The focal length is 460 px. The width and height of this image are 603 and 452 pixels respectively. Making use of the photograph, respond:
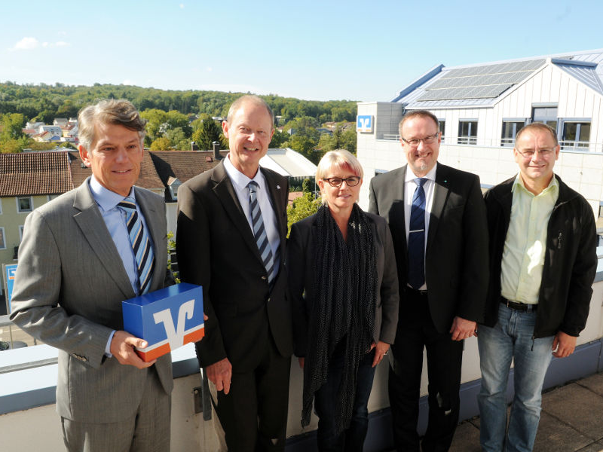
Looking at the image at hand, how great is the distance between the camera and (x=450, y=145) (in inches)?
810

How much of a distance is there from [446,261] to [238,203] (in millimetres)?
1244

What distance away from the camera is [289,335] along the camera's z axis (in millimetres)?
2274

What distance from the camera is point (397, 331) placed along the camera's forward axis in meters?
2.75

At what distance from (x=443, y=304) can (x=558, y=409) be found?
1785 mm

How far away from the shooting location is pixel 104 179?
1.71 meters

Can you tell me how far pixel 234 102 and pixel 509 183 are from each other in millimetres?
1683

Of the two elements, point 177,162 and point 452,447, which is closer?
point 452,447

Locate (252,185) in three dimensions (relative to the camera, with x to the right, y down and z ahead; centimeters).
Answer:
(-24, -19, 220)

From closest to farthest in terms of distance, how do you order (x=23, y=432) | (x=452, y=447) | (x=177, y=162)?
(x=23, y=432), (x=452, y=447), (x=177, y=162)

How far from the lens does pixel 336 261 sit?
7.76 feet

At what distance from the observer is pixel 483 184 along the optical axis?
1876 cm

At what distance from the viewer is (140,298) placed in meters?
1.64

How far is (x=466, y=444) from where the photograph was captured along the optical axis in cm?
315

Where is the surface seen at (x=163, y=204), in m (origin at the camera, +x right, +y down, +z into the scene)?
(-0.60, -0.09, 1.98)

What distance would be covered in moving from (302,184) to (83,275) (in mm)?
48114

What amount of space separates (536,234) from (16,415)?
9.00ft

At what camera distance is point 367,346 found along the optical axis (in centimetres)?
246

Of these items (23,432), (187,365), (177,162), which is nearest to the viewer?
(23,432)

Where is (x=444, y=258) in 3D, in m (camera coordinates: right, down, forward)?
(0.81, 0.18, 2.58)

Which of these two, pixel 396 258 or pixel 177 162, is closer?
pixel 396 258

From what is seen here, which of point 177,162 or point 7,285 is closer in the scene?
point 7,285

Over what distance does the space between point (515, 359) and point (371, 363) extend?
0.92 m
